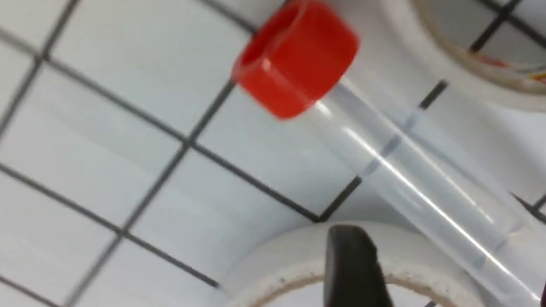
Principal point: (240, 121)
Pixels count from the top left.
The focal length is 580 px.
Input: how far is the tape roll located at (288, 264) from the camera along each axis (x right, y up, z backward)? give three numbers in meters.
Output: (0.013, -0.040, -0.162)
